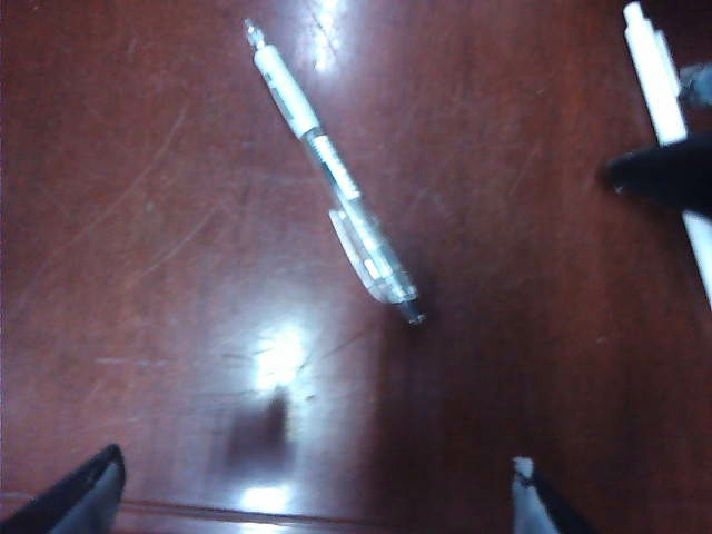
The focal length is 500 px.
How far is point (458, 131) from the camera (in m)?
0.206
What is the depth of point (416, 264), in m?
0.197
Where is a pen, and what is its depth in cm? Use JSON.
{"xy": [374, 260], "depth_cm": 19.7}
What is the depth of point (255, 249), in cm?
19.9
